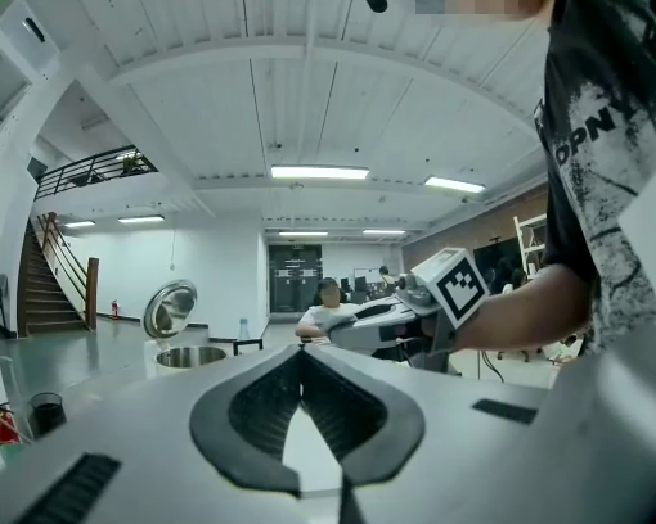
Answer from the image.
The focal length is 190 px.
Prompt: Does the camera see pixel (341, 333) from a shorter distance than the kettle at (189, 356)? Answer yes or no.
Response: yes

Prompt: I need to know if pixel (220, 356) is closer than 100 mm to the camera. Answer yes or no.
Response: no

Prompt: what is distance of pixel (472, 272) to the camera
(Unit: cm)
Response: 19.7

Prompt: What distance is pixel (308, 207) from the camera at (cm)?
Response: 413.0

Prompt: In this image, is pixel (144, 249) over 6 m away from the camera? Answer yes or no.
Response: no

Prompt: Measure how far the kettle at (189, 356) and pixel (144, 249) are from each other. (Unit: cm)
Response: 484.0

